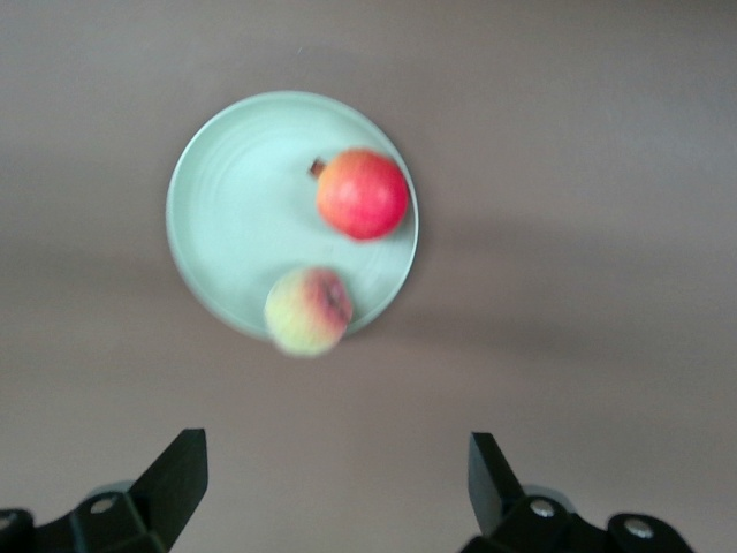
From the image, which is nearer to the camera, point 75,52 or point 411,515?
point 75,52

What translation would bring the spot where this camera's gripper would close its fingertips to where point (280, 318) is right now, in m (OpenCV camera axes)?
(-0.067, -0.025, 0.219)

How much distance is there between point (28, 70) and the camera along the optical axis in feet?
1.262

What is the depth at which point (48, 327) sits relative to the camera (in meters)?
0.450

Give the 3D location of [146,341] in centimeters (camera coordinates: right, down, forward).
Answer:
(-23.0, 6.5, 45.4)

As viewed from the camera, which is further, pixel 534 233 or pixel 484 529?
pixel 534 233

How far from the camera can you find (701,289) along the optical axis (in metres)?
0.436

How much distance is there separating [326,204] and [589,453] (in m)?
0.397

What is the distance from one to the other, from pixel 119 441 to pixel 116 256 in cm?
21.2

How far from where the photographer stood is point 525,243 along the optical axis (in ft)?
1.390

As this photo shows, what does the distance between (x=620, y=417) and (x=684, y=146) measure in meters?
0.280

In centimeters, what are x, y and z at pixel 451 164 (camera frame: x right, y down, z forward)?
(7.3, -10.4, 40.4)

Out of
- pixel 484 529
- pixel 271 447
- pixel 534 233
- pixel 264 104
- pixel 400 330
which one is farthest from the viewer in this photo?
pixel 271 447

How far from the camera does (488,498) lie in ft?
0.400

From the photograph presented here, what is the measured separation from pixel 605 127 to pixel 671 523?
1.505 feet

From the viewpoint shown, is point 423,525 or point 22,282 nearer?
point 22,282

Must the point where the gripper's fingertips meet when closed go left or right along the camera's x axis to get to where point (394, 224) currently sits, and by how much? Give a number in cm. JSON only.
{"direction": "right", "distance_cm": 3.0}

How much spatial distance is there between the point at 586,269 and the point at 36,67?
53.1cm

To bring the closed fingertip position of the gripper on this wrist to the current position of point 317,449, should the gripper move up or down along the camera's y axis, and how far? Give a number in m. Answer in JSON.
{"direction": "down", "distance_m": 0.128}

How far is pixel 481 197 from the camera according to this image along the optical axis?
41.2cm

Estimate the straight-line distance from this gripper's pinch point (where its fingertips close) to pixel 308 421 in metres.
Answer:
0.333

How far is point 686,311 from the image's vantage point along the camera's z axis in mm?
442

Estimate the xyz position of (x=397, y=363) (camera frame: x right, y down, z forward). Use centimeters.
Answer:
(2.7, 8.7, 45.9)

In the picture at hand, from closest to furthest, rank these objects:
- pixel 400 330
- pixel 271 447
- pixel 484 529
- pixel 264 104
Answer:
1. pixel 484 529
2. pixel 264 104
3. pixel 400 330
4. pixel 271 447

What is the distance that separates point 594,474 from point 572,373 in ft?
0.431

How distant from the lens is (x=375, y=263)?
0.422 meters

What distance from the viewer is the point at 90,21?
0.374 metres
